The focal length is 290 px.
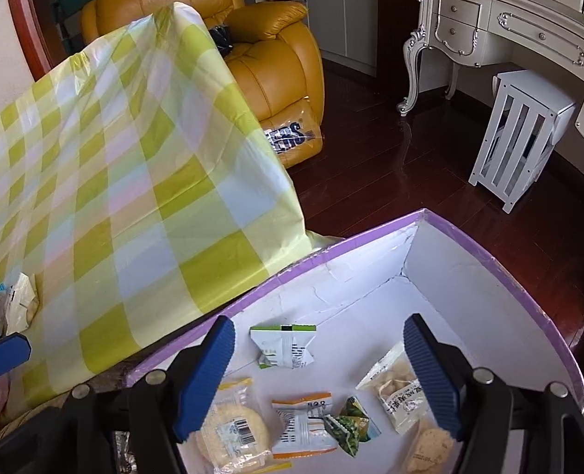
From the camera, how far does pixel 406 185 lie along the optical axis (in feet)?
3.40

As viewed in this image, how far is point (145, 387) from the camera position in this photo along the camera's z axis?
0.07 meters

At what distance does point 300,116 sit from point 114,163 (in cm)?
77.6

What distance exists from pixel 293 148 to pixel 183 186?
2.644 feet

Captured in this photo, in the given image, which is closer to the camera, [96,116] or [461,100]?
[96,116]

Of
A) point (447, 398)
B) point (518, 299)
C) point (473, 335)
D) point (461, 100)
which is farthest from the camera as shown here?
point (461, 100)

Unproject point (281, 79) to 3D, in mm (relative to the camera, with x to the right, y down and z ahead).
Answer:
(-47, -543, 877)

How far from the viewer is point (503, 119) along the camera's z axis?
72.8 centimetres

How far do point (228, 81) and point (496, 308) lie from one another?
31.8 centimetres

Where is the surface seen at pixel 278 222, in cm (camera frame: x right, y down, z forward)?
(-1.0, -1.1, 21.1)

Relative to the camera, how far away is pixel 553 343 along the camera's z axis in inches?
5.69

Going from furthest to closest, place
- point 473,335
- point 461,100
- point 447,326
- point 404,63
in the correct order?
point 461,100 > point 404,63 > point 447,326 > point 473,335

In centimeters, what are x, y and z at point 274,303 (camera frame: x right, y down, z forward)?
(-1.5, 5.6, 23.5)

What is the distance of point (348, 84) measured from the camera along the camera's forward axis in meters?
1.62

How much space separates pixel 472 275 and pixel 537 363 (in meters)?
0.11

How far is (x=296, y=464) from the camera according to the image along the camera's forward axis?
0.21 m

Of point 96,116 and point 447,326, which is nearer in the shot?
point 447,326

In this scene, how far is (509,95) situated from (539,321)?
851mm

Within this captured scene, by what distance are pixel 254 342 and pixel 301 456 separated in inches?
5.02

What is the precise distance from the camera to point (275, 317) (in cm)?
25.3

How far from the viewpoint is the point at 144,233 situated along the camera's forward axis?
231mm

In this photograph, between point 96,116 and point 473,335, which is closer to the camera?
point 473,335

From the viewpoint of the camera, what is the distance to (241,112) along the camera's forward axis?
22.2 centimetres
